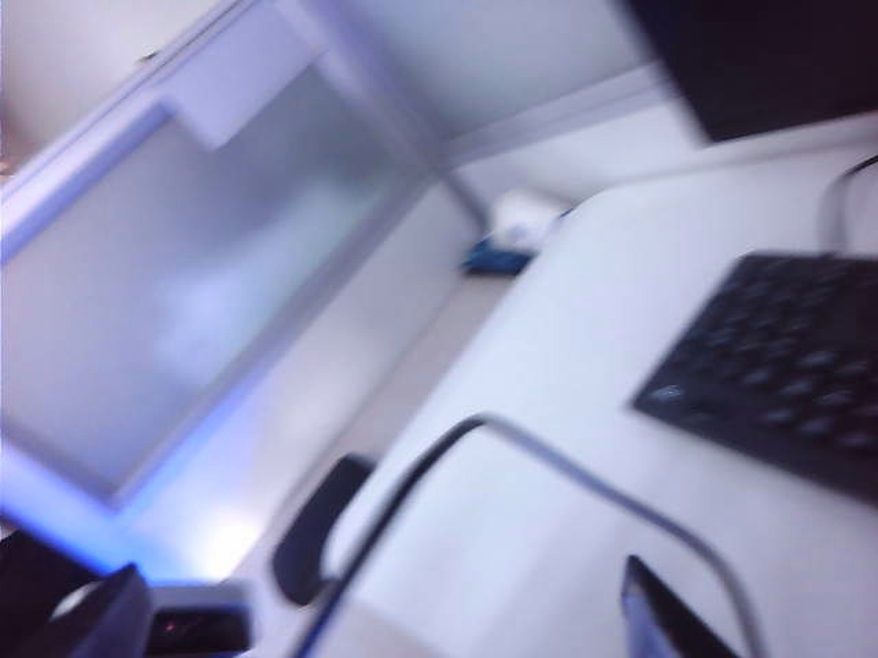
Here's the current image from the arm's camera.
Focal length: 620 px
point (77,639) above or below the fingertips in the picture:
Below.
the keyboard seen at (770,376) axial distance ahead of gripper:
8 in.
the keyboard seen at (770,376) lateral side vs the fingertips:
Right.
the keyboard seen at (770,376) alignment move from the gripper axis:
7 in right, then 5 in down.
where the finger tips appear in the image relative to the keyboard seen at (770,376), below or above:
Below.
